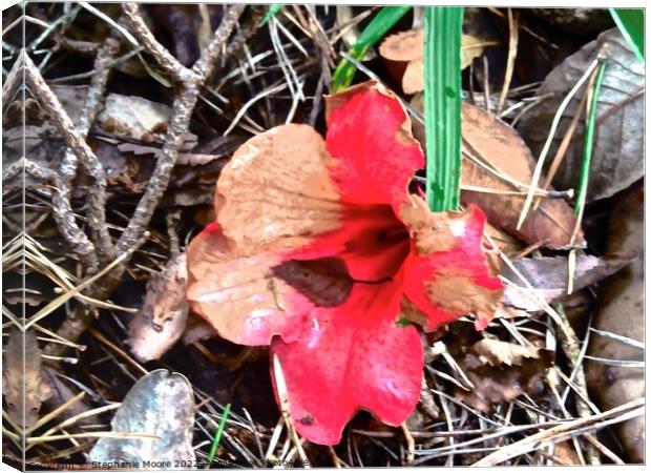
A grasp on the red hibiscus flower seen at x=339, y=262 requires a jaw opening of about 7 centimetres.
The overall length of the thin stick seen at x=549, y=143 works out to 4 centimetres.
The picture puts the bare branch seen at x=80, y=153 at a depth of 25 centimetres.
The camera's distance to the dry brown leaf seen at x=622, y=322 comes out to 27 centimetres.
